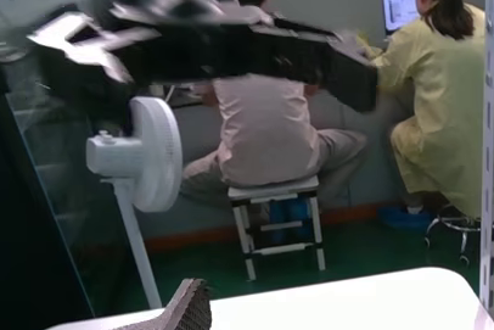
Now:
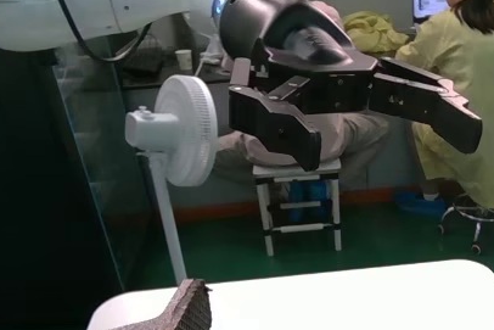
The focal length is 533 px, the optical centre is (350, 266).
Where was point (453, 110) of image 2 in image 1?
[345, 60]
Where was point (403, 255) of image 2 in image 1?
[389, 271]
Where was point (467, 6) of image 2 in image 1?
[437, 13]
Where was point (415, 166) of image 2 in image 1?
[397, 180]
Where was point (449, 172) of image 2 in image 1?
[431, 183]
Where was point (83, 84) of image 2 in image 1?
[47, 115]
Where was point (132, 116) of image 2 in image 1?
[91, 141]
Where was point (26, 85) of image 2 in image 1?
out of view
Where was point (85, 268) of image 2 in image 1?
[54, 303]
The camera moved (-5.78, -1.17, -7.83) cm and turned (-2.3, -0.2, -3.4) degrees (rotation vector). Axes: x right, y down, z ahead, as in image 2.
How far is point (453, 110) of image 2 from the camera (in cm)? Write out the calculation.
In image 1: (345, 60)
Lens distortion: small
Without the rotation = (345, 60) rotated by (2.3, 0.2, 3.4) degrees = (360, 35)
Disparity in x = 360 − 453 = -93 px
Pixels from centre = 360 − 350 = 10 px
Depth = (focal length × move right − pixels from centre × move ahead) ÷ disparity = (533 × (-5.78) − 10 × (-7.83)) ÷ (-93) = (-3080.74 − (-78.3)) ÷ (-93) = -3002.44 ÷ (-93) = 32.3 cm
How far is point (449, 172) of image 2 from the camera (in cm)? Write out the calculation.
In image 1: (431, 183)
Lens distortion: small
Without the rotation = (431, 183) rotated by (2.3, 0.2, 3.4) degrees = (439, 166)
Disparity in x = 439 − 449 = -10 px
Pixels from centre = 439 − 350 = 89 px
Depth = (focal length × move right − pixels from centre × move ahead) ÷ disparity = (533 × (-5.78) − 89 × (-7.83)) ÷ (-10) = (-3080.74 − (-696.87)) ÷ (-10) = -2383.87 ÷ (-10) = 238.4 cm
